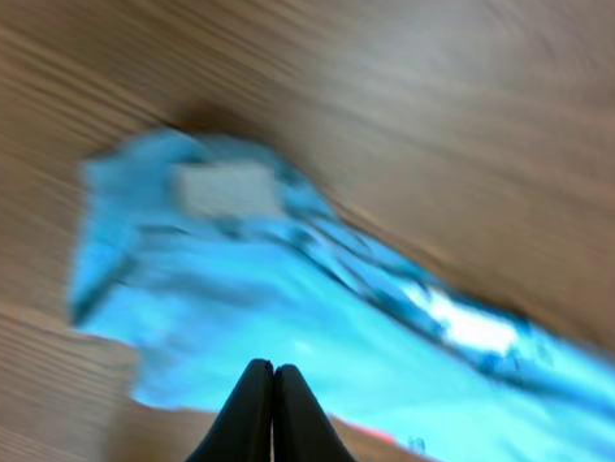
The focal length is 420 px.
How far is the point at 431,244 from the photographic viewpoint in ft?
0.87

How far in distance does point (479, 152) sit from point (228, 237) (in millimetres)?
150

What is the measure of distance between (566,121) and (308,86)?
0.14m

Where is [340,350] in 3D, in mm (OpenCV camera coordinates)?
(21, 82, 291)

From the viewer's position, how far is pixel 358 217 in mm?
254

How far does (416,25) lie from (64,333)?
28.7cm

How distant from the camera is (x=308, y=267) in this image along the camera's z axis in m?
0.26

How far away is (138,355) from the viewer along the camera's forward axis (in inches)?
11.26

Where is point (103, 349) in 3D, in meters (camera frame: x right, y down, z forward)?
(-0.142, 0.082, 0.282)

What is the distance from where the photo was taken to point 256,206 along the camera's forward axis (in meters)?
0.23

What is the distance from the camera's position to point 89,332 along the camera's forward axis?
0.28 metres

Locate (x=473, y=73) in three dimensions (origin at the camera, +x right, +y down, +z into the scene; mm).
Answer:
(86, -82, 225)

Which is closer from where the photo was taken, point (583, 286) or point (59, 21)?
point (59, 21)

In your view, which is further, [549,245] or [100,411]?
[100,411]

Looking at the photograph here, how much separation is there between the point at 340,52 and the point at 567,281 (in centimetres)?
20.4

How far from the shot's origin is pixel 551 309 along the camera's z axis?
0.946ft

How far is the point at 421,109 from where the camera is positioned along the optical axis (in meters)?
0.23

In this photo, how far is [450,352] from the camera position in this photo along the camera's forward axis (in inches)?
11.63

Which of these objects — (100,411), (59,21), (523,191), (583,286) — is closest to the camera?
(59,21)

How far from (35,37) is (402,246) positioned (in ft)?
0.76

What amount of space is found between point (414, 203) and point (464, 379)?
141mm

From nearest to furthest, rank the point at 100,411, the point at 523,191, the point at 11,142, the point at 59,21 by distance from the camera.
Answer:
1. the point at 59,21
2. the point at 11,142
3. the point at 523,191
4. the point at 100,411

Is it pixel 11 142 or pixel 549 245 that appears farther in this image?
pixel 549 245
